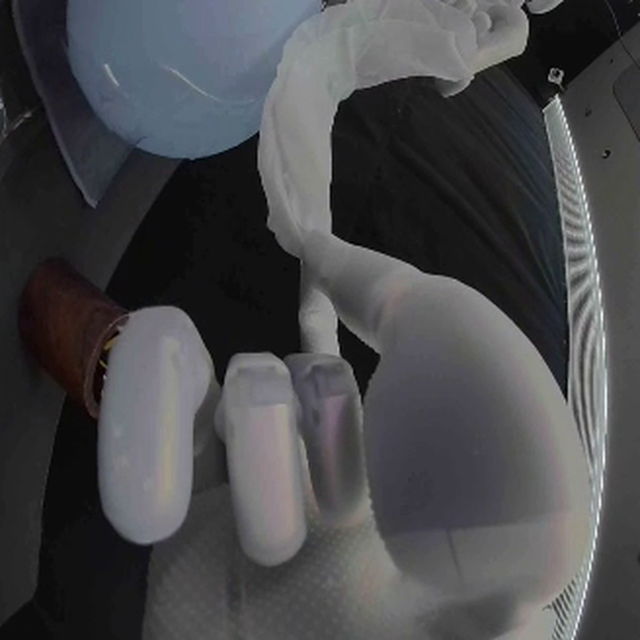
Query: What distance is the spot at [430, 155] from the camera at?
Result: The camera is 930 millimeters from the spot at [430, 155].
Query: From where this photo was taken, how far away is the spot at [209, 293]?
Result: Approximately 618 millimeters.
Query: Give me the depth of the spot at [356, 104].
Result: 870 millimeters, roughly.
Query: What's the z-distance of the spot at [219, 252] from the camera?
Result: About 639 millimeters from the camera.
